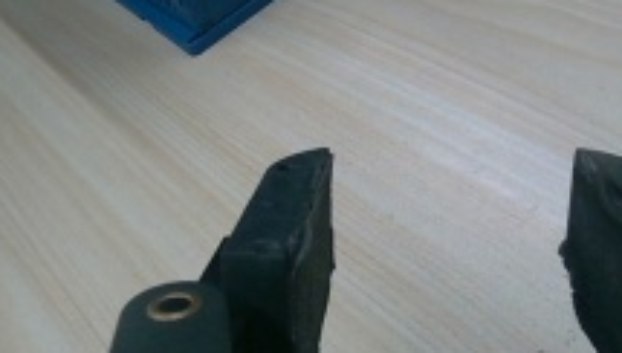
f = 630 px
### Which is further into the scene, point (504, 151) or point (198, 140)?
point (198, 140)

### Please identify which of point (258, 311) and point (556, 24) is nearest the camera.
point (258, 311)

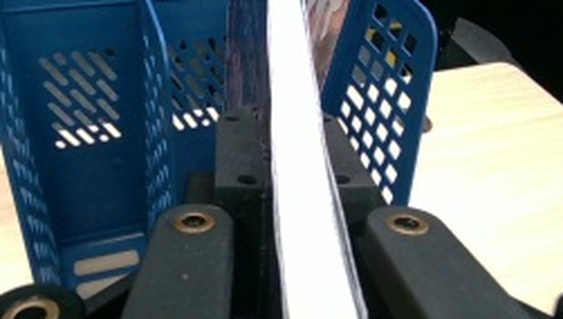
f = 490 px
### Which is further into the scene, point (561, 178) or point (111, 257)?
point (561, 178)

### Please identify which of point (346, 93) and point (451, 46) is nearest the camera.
point (346, 93)

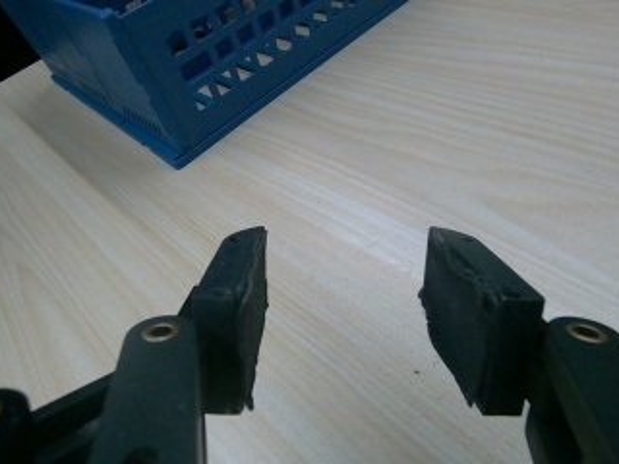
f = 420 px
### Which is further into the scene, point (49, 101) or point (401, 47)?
point (49, 101)

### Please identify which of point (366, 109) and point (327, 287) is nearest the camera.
point (327, 287)

